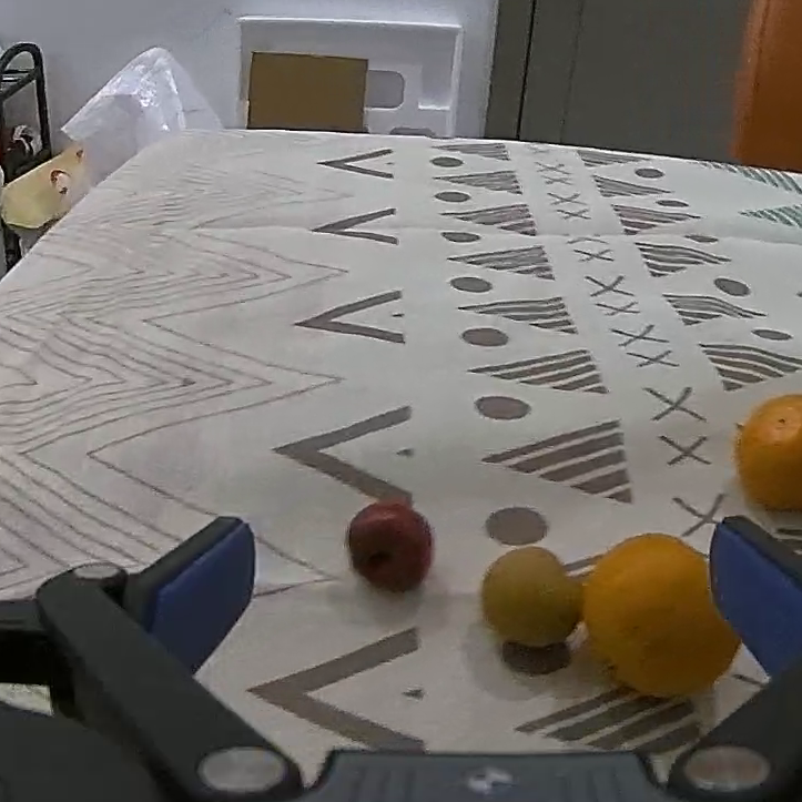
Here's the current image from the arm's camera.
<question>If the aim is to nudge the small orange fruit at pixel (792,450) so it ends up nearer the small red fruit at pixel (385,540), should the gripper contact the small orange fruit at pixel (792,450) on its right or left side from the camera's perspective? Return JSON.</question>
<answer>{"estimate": "right"}</answer>
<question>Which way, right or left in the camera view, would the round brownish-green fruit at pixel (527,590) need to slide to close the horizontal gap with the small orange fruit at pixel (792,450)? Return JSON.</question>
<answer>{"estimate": "right"}</answer>
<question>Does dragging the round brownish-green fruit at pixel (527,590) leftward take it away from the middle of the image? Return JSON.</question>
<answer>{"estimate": "no"}</answer>
